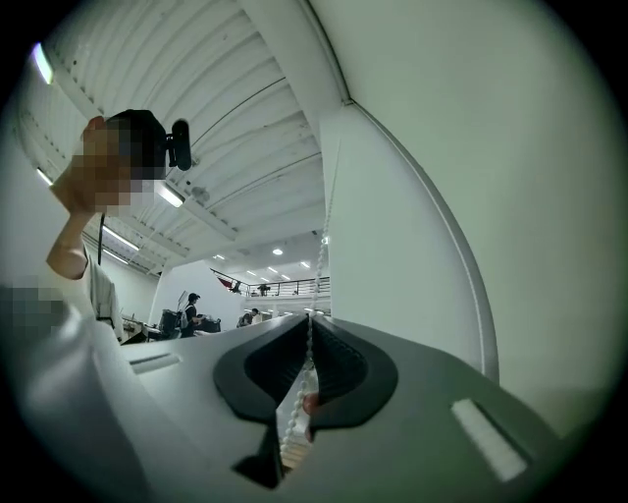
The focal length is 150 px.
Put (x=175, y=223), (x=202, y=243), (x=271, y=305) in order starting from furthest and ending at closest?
(x=271, y=305) > (x=202, y=243) > (x=175, y=223)

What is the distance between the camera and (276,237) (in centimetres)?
204.1

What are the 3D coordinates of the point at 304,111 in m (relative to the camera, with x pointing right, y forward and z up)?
(-0.055, 0.832, 0.973)

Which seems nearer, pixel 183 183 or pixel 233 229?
pixel 183 183

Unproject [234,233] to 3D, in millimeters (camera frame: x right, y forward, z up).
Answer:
(-1293, 2274, 246)

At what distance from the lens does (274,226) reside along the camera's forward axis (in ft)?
6.677

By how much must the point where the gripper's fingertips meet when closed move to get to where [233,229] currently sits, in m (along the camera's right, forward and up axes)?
(-1.294, 2.146, 0.362)

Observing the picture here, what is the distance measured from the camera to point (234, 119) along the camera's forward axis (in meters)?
0.907

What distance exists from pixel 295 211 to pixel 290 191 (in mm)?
351

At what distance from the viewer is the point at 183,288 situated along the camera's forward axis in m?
3.376

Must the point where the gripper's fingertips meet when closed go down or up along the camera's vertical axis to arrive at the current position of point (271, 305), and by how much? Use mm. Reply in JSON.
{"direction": "down", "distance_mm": 1986}

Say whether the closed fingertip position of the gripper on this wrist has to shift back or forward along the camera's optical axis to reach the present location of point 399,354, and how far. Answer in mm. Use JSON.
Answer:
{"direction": "back", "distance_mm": 49}

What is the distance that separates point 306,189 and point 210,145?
109.4cm

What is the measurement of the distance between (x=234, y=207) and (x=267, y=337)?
2.135 m

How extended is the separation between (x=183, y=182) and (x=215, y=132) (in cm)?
84.4

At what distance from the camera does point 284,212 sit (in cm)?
195.6

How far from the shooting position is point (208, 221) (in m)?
1.875

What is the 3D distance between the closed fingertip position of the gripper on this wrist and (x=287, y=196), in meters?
1.758

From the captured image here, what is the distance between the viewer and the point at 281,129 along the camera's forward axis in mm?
1031

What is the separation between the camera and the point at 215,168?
1.302 m

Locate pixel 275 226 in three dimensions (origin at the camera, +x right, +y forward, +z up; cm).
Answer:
(-52.1, 203.1, 30.6)

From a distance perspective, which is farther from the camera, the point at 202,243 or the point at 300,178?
the point at 202,243

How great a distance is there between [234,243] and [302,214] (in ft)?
4.115

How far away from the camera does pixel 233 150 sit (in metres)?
1.163

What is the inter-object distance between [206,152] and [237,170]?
0.374 m

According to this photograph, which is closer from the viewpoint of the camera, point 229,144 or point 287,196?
point 229,144

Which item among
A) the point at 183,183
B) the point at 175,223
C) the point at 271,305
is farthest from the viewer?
the point at 271,305
